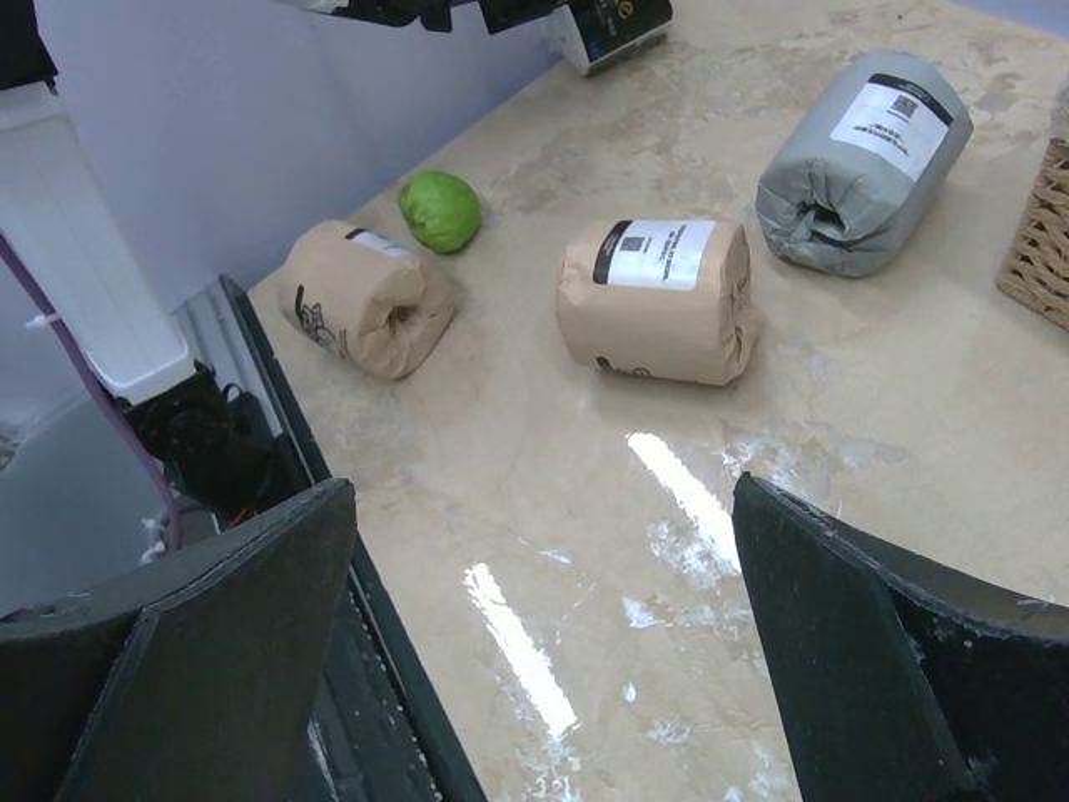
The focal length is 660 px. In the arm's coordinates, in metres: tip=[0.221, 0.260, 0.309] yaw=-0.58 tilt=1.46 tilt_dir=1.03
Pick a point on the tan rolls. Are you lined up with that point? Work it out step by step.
Tan rolls: pixel (658, 301)
Going straight down, the gripper lands at: (706, 703)
Error right in the image ~ 0.011 m (measured parallel to the ground, though from here the point appears left of the landing spot)
Error up in the image ~ 0.217 m
Image right, in the arm's axes = (cos(yaw), sin(yaw)) = (cos(-0.58), sin(-0.58)) = (0.836, -0.548)
Image up, in the arm's axes = (-sin(yaw), cos(yaw)) = (0.548, 0.836)
Move = error right * image right + error up * image up = 0.011 * (0.836, -0.548) + 0.217 * (0.548, 0.836) = (0.128, 0.175) m
Target = tip + move = (0.221, 0.260) + (0.128, 0.175) = (0.349, 0.435) m
Length of the move = sqrt(0.128**2 + 0.175**2) = 0.217 m
Lined up (within 0.02 m)? 0.217 >= 0.02, so no
